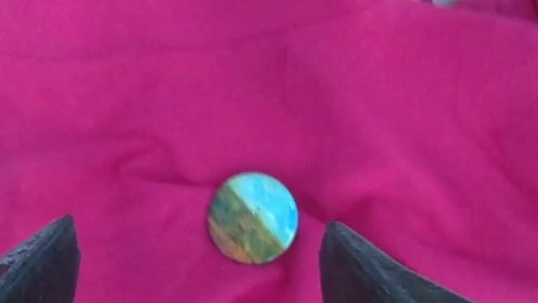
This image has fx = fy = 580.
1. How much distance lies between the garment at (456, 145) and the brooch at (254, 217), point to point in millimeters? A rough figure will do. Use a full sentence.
The vector from the garment to the brooch has a length of 104mm.
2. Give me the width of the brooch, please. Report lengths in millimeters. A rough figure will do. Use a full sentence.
From the image, the width of the brooch is estimated at 43mm.
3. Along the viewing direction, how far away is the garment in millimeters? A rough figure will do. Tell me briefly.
The depth of the garment is 278mm.
